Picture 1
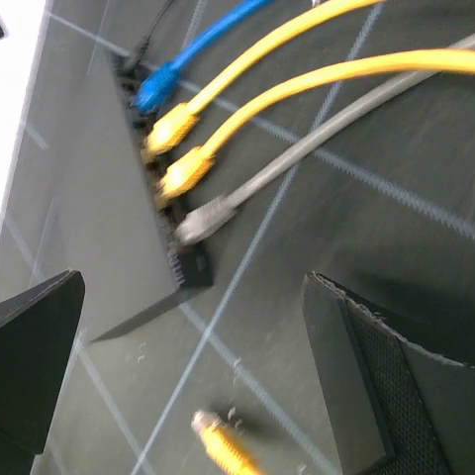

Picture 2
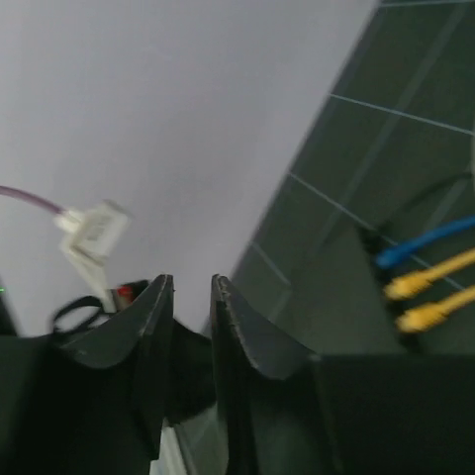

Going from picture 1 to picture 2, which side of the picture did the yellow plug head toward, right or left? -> Right.
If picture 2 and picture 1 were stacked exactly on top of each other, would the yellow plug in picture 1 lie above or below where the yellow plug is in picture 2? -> Above.
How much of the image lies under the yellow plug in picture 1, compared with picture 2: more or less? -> More.
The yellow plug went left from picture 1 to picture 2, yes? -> No.
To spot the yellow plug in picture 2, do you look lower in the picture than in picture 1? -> Yes.
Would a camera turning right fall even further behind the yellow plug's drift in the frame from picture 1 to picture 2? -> No.
